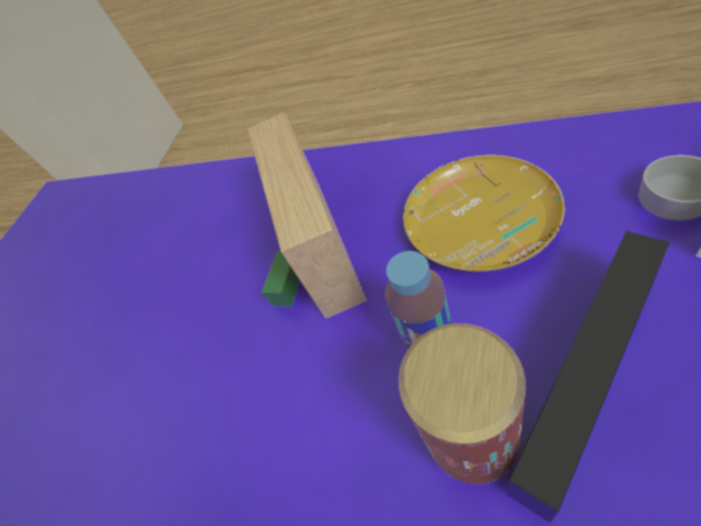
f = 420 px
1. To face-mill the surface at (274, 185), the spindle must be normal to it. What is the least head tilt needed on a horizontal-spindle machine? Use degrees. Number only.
90
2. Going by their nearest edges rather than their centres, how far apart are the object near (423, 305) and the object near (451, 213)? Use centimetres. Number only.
3.8
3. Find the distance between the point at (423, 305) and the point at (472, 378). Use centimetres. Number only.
9.2
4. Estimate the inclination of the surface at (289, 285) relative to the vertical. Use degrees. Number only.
2
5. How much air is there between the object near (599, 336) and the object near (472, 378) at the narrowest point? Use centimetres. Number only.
0.4
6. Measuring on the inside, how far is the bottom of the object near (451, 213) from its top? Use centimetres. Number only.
1.4
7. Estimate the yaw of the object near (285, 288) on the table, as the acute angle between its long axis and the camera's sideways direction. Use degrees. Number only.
78
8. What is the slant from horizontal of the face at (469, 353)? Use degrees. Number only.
0
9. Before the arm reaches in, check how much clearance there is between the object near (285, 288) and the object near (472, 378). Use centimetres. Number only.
17.6
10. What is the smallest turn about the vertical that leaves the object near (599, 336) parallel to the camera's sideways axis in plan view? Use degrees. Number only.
54
